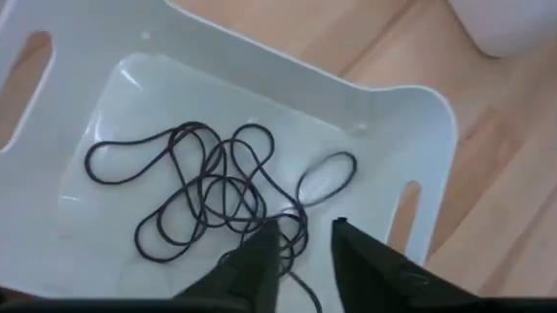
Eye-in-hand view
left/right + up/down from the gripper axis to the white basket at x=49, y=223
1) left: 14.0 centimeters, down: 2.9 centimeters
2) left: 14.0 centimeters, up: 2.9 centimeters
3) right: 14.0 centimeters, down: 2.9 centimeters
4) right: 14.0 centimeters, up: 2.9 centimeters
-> 1
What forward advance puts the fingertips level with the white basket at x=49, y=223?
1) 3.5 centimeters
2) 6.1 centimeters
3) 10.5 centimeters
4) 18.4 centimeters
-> 2
